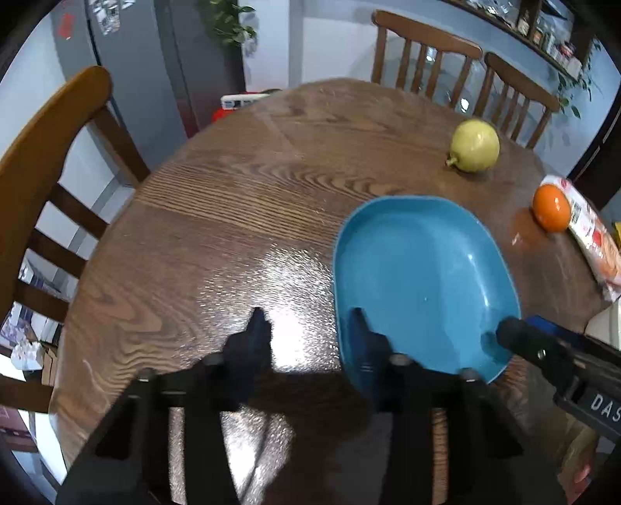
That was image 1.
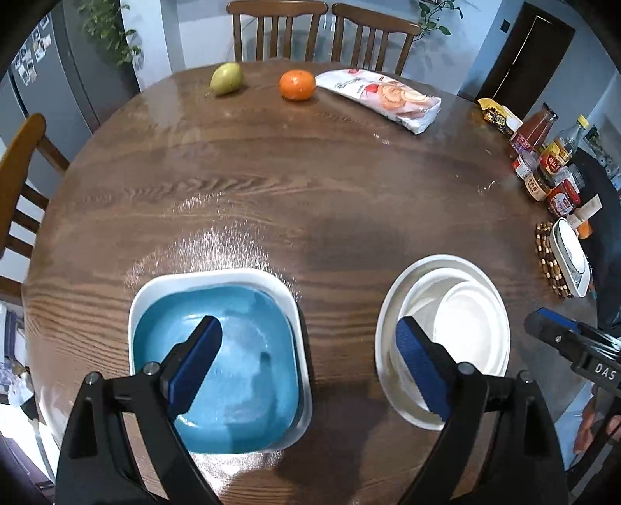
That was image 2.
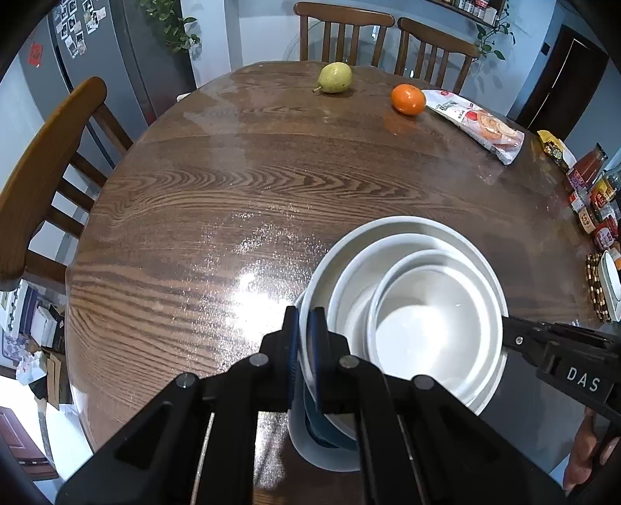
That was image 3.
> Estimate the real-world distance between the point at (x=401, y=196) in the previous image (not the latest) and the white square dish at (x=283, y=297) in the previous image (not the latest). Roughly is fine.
19 centimeters
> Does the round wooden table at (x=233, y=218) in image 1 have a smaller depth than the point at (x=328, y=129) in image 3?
yes
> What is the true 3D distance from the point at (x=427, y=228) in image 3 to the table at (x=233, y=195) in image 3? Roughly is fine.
19 centimeters
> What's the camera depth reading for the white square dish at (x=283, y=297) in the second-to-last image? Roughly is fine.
18 centimeters
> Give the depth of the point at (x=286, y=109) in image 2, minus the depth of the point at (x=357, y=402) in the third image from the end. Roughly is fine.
21 centimeters
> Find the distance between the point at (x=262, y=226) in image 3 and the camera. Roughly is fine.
22 centimeters
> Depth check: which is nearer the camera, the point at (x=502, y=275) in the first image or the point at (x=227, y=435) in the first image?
the point at (x=227, y=435) in the first image
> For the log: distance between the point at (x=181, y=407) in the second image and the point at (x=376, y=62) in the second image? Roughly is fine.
137 centimeters
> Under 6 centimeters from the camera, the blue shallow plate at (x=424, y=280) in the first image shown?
no
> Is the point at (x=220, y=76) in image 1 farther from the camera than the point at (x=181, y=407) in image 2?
yes
